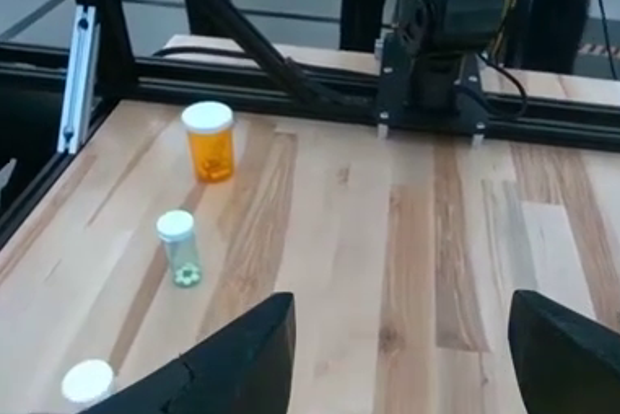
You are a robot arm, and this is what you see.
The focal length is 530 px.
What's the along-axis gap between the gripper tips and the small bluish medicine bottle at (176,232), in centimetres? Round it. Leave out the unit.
26

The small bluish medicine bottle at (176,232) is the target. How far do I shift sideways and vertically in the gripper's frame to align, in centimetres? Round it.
left: 14 / down: 9

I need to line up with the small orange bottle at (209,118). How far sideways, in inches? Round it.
left: 6

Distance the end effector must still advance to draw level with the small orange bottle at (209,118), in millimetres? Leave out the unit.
392

